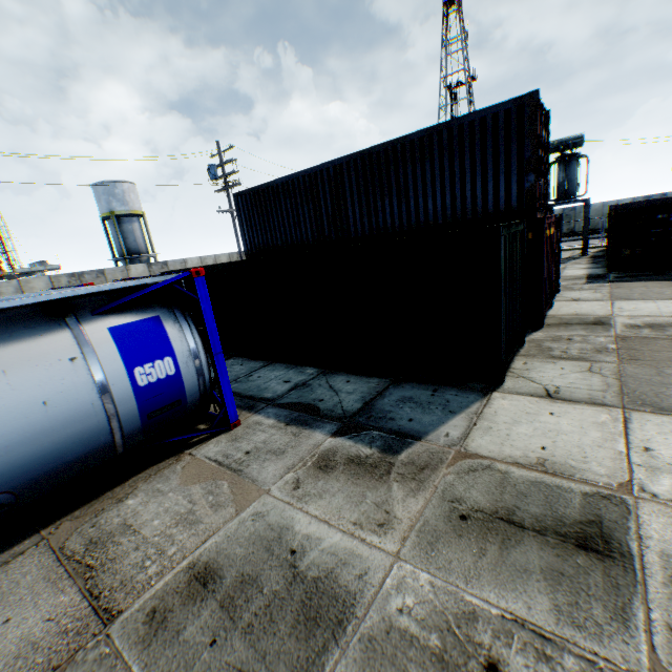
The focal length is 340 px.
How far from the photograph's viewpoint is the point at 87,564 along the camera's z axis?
3832 mm

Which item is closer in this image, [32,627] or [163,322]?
[32,627]

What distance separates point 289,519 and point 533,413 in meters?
4.17

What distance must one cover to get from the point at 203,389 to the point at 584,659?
562 centimetres

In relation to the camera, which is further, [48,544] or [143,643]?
[48,544]

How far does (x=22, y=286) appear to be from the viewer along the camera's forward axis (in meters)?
16.4

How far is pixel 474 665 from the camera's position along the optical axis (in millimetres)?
2463

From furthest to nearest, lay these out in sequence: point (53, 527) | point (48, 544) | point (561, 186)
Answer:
point (561, 186), point (53, 527), point (48, 544)

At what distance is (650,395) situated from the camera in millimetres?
5504

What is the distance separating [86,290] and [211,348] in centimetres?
200

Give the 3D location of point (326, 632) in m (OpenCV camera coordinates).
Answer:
(-0.08, 2.48, 2.81)

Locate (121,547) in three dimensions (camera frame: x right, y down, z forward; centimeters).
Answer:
(-256, 252, 400)

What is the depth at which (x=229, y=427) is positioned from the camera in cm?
636

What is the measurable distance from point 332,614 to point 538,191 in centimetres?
1049

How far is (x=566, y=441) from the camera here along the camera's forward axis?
4699 mm

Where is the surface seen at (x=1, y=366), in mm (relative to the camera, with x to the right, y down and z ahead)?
(-3935, 364, 3953)

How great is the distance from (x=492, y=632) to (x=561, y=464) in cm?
242

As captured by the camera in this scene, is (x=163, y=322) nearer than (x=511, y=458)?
No

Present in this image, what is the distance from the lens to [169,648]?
9.39ft

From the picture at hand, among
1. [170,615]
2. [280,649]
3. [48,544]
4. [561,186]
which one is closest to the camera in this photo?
[280,649]

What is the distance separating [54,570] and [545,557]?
5244mm

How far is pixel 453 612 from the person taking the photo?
2.82 m

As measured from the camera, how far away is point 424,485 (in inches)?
168
